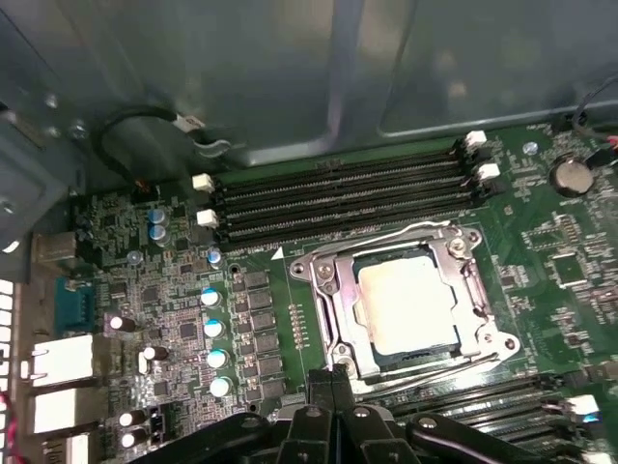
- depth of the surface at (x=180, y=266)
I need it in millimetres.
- 196 millimetres.
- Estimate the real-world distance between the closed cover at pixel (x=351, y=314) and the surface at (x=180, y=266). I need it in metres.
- 0.090 metres.
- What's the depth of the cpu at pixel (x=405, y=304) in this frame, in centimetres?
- 18.3 centimetres.
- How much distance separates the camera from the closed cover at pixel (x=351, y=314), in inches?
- 7.2 inches.
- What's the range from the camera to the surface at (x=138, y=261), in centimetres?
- 19.5 centimetres.
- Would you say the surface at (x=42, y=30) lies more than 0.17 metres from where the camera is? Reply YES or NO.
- NO.
